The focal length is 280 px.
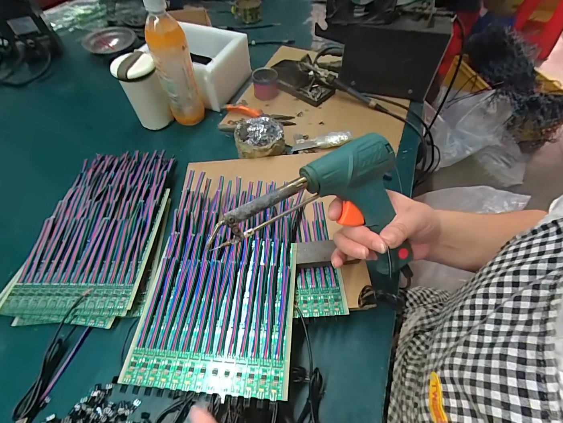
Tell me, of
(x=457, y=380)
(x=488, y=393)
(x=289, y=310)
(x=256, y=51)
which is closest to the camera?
(x=488, y=393)

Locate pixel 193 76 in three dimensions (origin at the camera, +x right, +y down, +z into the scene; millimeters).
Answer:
(-169, -260, 530)

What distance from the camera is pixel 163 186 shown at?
0.450 m

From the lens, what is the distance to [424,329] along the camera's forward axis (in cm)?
39.1

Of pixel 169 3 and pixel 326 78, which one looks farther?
pixel 169 3

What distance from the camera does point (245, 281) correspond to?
0.319 m

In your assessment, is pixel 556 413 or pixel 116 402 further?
pixel 116 402

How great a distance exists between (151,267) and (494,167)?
189.4cm

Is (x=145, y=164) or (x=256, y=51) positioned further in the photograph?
(x=256, y=51)

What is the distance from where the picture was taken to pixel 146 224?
414mm

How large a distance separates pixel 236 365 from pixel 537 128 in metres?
1.990

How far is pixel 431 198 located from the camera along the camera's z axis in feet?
2.564

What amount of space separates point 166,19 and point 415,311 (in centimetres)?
61.2

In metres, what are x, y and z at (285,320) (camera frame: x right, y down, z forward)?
(0.004, 0.117, 0.296)

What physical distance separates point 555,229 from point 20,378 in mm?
629

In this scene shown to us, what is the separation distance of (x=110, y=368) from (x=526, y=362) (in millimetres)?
398

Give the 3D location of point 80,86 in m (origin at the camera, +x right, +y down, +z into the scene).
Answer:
(-0.554, -0.343, 0.759)

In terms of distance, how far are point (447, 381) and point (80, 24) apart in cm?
128.5

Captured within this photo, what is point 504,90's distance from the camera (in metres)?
1.565

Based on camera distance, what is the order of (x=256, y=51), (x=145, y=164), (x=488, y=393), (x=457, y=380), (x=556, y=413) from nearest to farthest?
1. (x=556, y=413)
2. (x=488, y=393)
3. (x=457, y=380)
4. (x=145, y=164)
5. (x=256, y=51)

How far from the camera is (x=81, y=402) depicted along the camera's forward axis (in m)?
0.304

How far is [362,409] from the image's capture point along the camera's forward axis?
0.291 metres

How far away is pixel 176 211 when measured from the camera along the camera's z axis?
365mm
